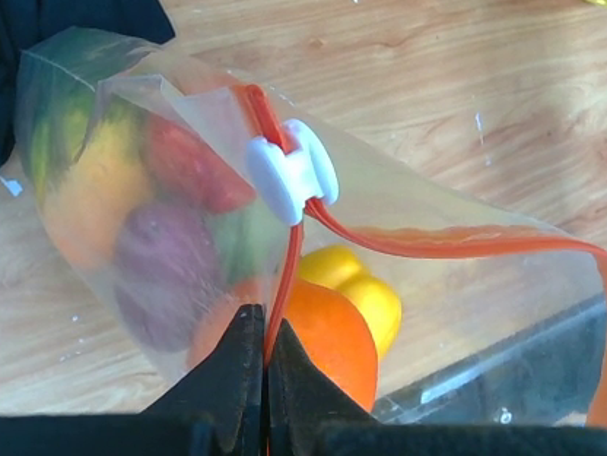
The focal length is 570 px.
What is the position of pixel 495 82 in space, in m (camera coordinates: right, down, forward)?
(0.145, -0.110, 0.447)

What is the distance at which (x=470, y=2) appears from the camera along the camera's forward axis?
430 mm

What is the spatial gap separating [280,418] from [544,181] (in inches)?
17.68

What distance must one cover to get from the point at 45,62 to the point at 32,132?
0.108 feet

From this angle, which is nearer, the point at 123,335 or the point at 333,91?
the point at 123,335

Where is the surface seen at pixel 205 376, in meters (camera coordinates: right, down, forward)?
(-0.017, 0.025, 0.095)

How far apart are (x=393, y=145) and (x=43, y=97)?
9.57 inches

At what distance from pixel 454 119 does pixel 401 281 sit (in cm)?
12.7

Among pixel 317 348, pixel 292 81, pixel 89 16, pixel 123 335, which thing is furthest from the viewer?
pixel 292 81

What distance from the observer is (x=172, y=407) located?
0.082 metres

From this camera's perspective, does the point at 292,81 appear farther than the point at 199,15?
Yes

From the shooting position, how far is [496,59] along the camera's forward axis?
445mm

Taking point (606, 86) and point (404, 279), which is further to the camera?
point (606, 86)

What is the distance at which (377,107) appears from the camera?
0.407 meters

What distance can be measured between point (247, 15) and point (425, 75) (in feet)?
0.452

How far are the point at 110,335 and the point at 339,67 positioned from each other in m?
0.231

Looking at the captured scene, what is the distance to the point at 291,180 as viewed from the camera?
0.364 feet

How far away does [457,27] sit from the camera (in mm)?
428

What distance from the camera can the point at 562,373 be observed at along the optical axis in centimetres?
49.8

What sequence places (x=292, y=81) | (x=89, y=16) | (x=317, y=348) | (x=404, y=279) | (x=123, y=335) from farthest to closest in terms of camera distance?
(x=404, y=279) → (x=292, y=81) → (x=123, y=335) → (x=89, y=16) → (x=317, y=348)

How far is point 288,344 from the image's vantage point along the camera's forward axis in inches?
4.55

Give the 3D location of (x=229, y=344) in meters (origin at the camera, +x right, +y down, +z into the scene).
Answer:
(-0.015, 0.024, 0.114)

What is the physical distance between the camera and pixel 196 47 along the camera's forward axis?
352 millimetres
